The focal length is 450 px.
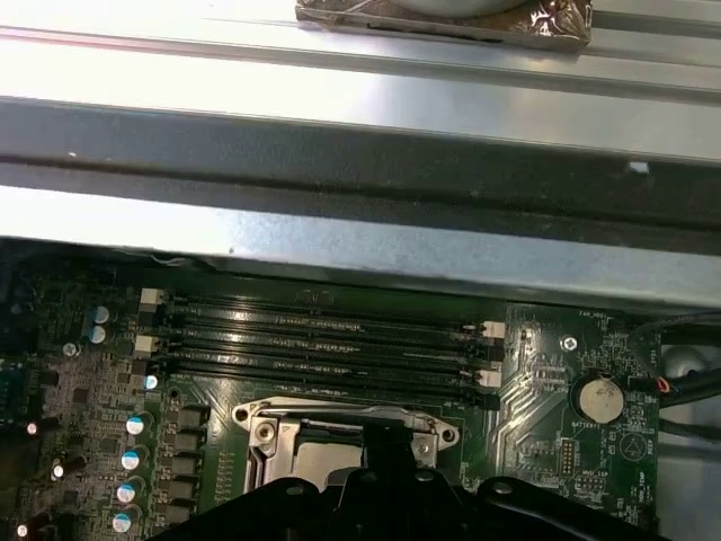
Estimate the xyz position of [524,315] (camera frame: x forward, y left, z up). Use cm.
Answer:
(20.7, -7.7, -1.8)

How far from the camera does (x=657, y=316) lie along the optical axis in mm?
202

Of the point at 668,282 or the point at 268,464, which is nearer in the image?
the point at 668,282

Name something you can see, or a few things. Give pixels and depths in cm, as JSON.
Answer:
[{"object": "case wall", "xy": [361, 169], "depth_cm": 5.9}, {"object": "cover", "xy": [337, 425], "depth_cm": 19.5}]

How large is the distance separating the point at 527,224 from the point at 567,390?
0.565 feet

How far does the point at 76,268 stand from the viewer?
0.682 ft

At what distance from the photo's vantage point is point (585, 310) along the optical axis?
0.679 feet

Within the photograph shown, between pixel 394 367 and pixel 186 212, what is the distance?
0.157 metres

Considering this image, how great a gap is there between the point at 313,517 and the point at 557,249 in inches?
3.23

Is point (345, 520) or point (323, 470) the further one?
point (323, 470)

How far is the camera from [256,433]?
0.194m

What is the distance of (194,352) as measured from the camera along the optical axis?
202 mm

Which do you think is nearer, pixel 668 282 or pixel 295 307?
pixel 668 282

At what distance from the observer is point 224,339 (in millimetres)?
203

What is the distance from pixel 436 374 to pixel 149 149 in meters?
0.168

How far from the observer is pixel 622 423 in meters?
0.202

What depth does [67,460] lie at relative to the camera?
195 millimetres

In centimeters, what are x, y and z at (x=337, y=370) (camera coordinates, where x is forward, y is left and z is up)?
(20.3, 0.9, -4.3)
